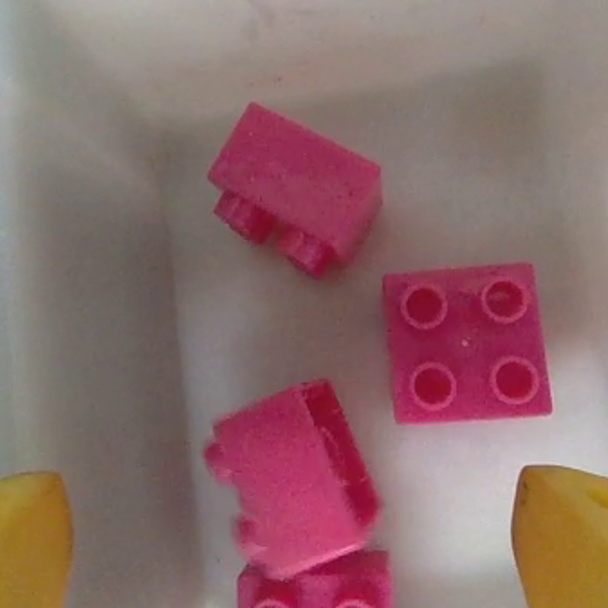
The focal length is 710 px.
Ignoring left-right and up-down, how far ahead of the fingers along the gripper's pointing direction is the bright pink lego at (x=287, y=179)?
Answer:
6.7 cm
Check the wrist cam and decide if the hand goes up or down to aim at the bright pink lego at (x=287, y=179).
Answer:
up
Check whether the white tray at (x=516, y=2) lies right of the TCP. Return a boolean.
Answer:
true
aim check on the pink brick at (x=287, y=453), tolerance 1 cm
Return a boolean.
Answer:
false
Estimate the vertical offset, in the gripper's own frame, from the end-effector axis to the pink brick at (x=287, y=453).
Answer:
down 2.3 cm
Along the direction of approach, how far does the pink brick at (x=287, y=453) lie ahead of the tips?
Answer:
3.6 cm
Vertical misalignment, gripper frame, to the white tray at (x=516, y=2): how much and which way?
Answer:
up 5.5 cm
